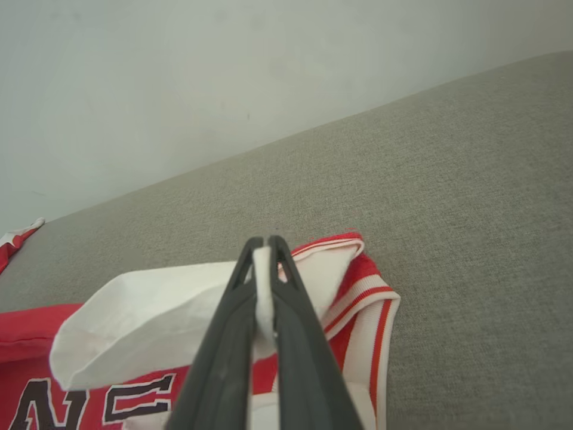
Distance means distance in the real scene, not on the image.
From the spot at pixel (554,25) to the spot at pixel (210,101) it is 521 millimetres.
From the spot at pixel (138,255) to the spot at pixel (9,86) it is 484 millimetres.
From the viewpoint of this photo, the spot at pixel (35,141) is 556 millimetres away.
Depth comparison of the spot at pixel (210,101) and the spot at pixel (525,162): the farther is the spot at pixel (210,101).
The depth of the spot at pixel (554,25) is 403 millimetres.
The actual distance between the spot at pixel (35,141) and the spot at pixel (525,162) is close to 765 millimetres.
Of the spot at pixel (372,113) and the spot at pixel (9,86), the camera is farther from the spot at pixel (9,86).
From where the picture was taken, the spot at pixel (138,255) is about 284 millimetres away.
